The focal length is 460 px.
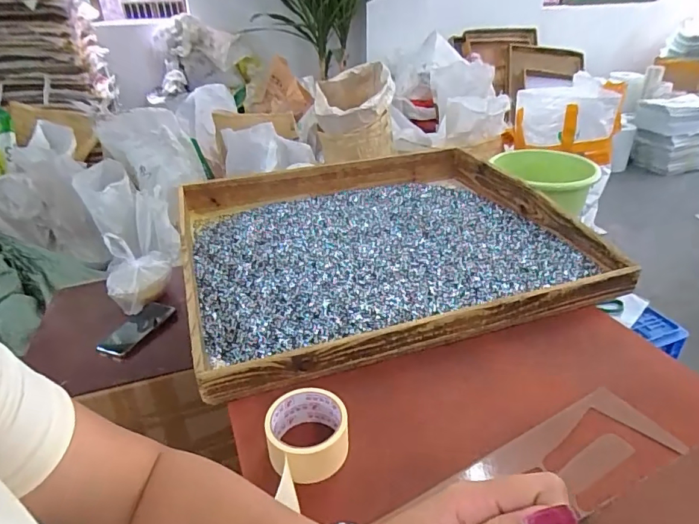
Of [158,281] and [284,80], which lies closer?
[158,281]

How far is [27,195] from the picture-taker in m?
1.896

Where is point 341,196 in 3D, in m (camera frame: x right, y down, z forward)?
(-0.020, -0.159, 1.117)

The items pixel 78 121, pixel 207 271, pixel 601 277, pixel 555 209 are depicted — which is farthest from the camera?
pixel 78 121

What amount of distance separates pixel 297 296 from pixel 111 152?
1.628 meters

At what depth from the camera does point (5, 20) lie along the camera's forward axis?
211.1cm

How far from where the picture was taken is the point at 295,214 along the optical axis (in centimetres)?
104.7

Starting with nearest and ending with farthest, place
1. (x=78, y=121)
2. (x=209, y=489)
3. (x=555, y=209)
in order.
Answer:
(x=209, y=489) → (x=555, y=209) → (x=78, y=121)

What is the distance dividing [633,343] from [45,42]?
2685 millimetres

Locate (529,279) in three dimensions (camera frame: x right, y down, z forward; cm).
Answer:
(30.7, 3.0, 78.4)

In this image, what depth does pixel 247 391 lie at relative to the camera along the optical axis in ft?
1.966

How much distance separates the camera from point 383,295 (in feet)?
2.513

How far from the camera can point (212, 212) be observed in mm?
1055

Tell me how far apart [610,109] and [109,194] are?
2007 millimetres

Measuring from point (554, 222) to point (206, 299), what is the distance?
67.8cm

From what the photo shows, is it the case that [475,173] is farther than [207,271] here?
Yes

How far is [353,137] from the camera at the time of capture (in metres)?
1.902

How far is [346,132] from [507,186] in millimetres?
959

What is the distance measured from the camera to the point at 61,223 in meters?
2.037

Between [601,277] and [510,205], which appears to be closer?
[601,277]

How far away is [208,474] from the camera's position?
1.150ft

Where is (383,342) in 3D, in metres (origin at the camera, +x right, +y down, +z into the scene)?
(0.048, 0.112, 0.642)

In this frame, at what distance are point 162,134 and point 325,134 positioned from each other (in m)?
0.668
